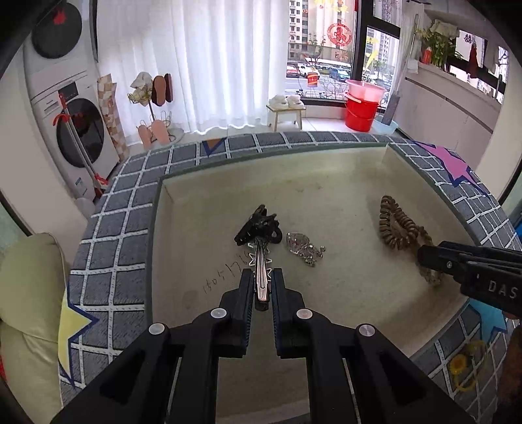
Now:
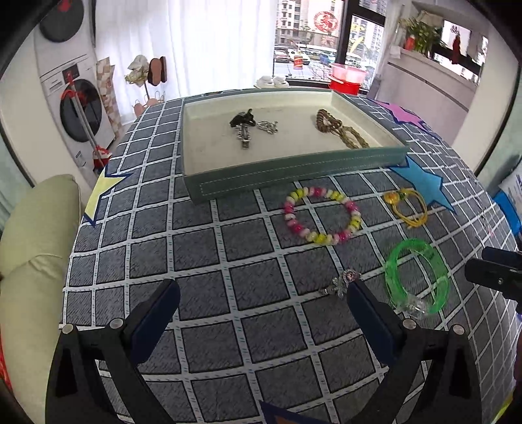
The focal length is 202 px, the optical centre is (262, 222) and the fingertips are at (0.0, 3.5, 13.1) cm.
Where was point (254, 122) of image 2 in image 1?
[279, 234]
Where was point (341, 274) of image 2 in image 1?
out of view
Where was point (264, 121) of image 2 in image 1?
[296, 235]
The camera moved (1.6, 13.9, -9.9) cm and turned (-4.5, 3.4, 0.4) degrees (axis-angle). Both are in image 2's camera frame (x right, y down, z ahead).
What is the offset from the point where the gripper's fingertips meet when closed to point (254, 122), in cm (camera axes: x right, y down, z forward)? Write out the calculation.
In image 1: (279, 234)
Lens distortion: too large to triangulate
Depth ~ 26.3 cm
Right of the camera ~ -1.2 cm
Down from the camera ~ -14.4 cm
From the fingertips = (right, down, depth) - fingertips = (-1.2, -14.4, 26.3) - (0.0, 3.5, 13.1) = (-1.2, -17.9, 13.2) cm
Between the fingers? no
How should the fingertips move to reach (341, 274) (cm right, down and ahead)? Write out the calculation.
In image 1: out of view, so can't triangulate
Depth ~ 14.4 cm
Right of the camera ~ 6.1 cm
Down from the camera ~ 4.0 cm
From the fingertips = (right, down, depth) - fingertips = (6.1, 4.0, 14.4) - (0.0, 3.5, 13.1) = (6.1, 0.5, 1.3) cm
Between the fingers? no
